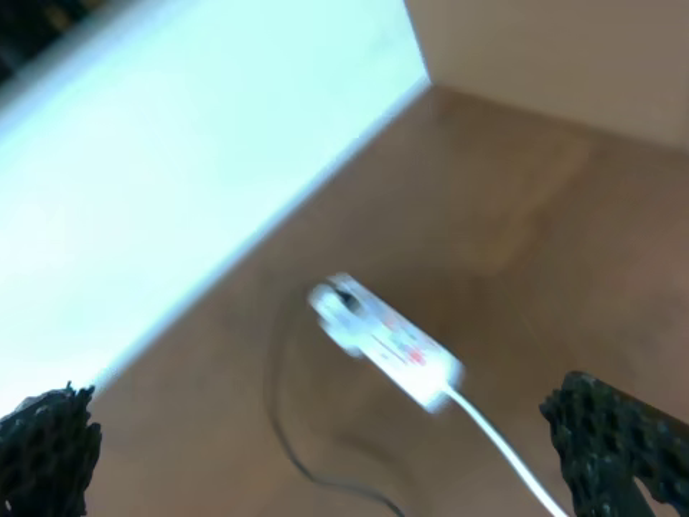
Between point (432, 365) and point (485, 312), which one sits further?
point (485, 312)

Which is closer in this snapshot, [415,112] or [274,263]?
[274,263]

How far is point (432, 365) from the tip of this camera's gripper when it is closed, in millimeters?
449

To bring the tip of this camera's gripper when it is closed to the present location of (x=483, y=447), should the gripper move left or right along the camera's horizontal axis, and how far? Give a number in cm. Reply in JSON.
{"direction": "right", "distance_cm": 14.6}

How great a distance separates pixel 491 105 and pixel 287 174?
34.5cm

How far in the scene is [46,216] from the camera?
0.560 m

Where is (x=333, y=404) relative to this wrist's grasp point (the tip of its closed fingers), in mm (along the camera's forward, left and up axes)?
(474, 6, -143)

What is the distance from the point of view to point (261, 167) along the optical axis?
2.379 feet

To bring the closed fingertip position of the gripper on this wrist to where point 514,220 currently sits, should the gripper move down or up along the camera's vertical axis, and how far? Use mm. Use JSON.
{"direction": "up", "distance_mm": 84}

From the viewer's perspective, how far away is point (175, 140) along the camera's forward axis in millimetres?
620

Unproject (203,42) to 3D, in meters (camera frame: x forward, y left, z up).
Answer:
(0.586, 0.183, 0.279)

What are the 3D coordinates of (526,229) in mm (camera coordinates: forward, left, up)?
(608, -228, 37)

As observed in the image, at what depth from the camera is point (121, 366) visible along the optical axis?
73.0 centimetres

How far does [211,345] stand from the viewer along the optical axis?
0.696 meters

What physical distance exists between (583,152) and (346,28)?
1.259 feet

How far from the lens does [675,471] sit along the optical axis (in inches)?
2.71

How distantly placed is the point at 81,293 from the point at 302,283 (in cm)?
31.7

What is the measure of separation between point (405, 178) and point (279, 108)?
8.79 inches

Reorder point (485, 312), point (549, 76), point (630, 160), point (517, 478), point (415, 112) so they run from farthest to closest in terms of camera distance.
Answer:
point (415, 112) → point (549, 76) → point (630, 160) → point (485, 312) → point (517, 478)

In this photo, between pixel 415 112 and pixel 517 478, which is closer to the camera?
pixel 517 478

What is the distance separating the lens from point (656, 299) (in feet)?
1.645

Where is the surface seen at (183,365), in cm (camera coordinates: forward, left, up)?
(69.6, 24.8, -16.4)

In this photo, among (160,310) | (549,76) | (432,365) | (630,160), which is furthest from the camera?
(160,310)

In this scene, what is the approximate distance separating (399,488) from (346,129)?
55.6cm

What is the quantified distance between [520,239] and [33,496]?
0.598 m

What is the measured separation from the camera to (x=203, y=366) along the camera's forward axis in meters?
0.679

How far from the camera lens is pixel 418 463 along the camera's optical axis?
0.495 metres
